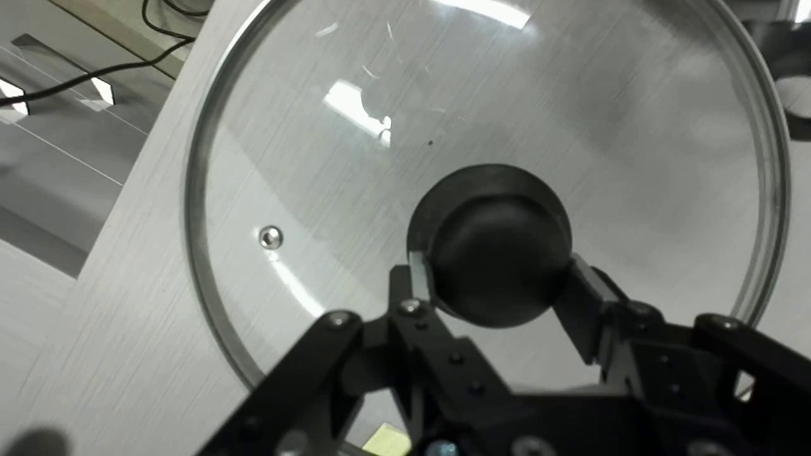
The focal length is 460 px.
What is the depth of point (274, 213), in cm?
37.2
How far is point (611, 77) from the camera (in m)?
0.338
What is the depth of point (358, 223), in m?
0.377
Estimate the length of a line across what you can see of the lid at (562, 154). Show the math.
Real size ≈ 25.6 cm
Edges: (186, 201), (784, 127)
Size in the image = √((784 - 186)² + (201 - 127)²) = 603 px
